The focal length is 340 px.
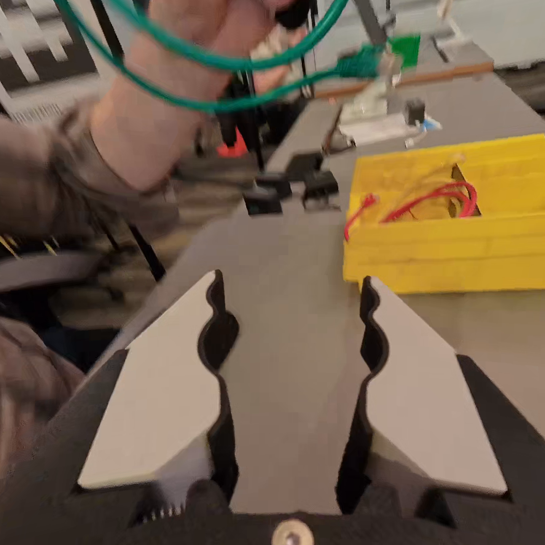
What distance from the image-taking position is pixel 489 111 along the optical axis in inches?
41.95

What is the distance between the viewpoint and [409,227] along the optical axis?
0.35m

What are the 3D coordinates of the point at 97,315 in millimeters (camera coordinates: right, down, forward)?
(-933, 249, 1863)

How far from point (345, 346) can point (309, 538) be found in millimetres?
329

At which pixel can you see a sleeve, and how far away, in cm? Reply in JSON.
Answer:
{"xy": [13, 179], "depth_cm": 38.6}

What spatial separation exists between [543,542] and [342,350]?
318mm

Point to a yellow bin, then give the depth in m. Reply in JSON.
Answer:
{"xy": [500, 229], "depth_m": 0.326}

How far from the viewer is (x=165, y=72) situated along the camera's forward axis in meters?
0.29

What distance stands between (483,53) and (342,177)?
123.9 centimetres

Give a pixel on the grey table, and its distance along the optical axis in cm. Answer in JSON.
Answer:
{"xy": [289, 246], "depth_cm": 56.4}

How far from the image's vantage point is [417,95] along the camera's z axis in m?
1.40

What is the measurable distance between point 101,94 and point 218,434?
0.77 meters

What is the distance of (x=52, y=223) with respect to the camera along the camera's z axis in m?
0.43

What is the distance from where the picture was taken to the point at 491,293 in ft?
1.24

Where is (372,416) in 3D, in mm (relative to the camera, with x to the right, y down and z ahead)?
(22, 32, 69)

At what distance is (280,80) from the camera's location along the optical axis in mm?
1931

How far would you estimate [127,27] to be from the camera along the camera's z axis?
3.07 metres
